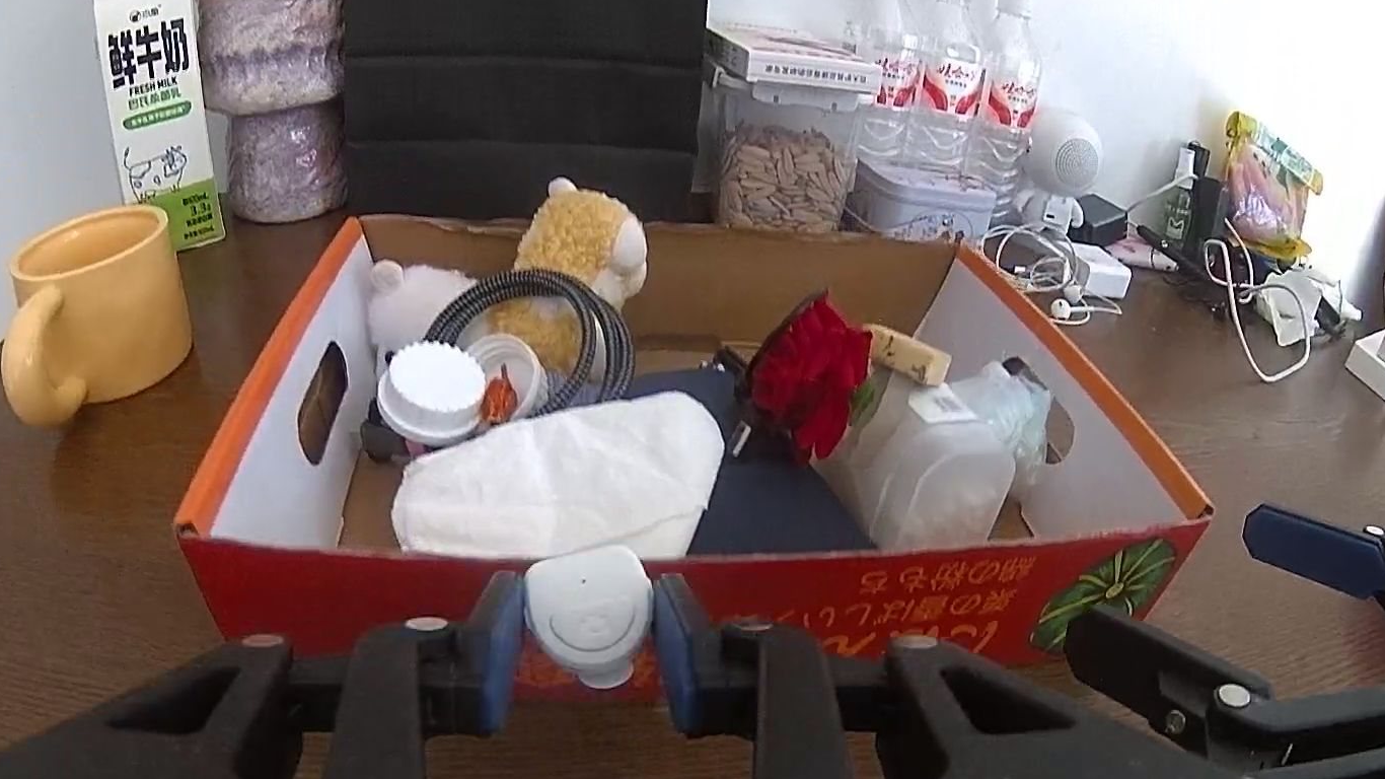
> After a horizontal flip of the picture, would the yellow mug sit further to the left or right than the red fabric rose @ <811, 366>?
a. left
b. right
b. right
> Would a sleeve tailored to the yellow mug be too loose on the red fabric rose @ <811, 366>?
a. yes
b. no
a. yes
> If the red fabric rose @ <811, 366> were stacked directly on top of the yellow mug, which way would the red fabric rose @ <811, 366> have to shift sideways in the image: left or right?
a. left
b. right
a. left
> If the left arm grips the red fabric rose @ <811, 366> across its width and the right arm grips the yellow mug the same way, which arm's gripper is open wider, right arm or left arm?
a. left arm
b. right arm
b. right arm
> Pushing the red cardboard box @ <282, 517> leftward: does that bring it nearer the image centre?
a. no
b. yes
a. no
